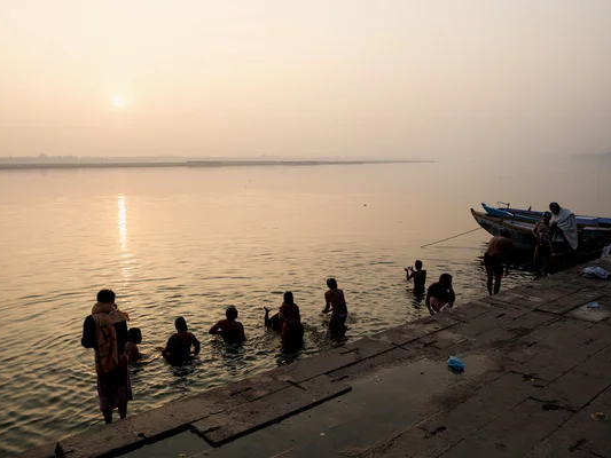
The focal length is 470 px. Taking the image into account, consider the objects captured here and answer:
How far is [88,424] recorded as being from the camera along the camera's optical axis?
8032 millimetres

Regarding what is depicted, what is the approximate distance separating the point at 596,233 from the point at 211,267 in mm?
17311

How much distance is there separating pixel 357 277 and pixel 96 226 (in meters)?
24.8

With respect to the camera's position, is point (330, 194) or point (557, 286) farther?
point (330, 194)

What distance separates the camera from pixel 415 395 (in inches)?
252

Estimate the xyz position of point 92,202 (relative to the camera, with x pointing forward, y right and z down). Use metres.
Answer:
(57.88, -26.77, -3.37)

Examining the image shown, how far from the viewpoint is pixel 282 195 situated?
6895cm

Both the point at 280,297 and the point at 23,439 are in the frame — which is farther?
the point at 280,297

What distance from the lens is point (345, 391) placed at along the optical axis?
21.2ft

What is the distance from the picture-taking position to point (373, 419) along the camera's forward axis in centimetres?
579

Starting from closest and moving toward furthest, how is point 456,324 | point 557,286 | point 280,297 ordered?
1. point 456,324
2. point 557,286
3. point 280,297

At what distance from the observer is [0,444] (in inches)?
296

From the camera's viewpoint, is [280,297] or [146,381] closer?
[146,381]

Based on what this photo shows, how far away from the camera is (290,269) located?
67.0ft

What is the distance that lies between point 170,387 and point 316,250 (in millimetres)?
16715

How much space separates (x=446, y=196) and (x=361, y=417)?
6314 cm

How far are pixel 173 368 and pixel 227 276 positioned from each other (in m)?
9.12

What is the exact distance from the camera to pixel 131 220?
3945cm

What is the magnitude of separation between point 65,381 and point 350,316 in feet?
24.5

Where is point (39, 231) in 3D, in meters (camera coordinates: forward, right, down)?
(32.13, -18.57, 0.20)

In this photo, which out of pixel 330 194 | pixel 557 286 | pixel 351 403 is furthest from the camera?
pixel 330 194

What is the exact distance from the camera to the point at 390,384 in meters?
6.73

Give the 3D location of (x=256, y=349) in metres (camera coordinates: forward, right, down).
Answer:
(10.99, -1.17, 2.86)
